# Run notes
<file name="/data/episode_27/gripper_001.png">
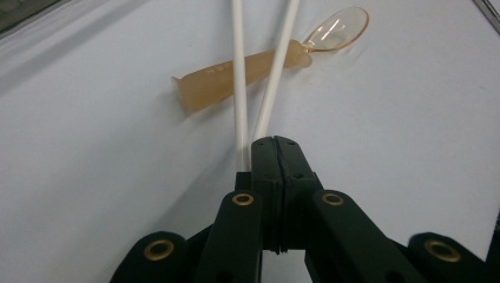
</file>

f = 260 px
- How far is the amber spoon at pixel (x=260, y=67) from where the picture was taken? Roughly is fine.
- 15 centimetres
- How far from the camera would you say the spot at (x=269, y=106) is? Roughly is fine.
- 15 centimetres
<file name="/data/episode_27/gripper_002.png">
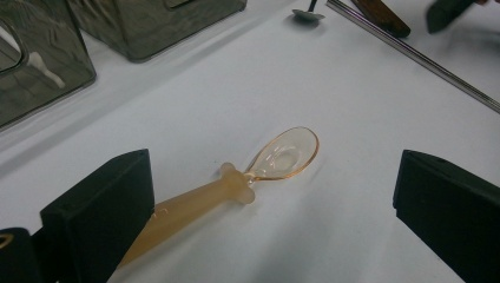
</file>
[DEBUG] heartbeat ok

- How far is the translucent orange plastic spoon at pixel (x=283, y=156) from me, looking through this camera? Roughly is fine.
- 17 centimetres
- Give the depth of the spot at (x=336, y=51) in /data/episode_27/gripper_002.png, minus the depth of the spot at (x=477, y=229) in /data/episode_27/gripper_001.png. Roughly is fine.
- 11 centimetres
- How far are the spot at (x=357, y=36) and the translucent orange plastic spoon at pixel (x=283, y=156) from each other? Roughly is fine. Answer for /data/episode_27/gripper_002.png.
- 19 centimetres
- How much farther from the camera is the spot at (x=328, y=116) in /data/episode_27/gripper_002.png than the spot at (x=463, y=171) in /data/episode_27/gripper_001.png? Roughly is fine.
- 4 centimetres
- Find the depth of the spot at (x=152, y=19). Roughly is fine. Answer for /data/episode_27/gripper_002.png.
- 19 centimetres
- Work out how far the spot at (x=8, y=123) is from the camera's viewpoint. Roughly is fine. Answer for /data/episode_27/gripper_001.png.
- 13 centimetres
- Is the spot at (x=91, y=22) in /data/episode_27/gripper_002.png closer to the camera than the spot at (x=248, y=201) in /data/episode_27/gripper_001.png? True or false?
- false
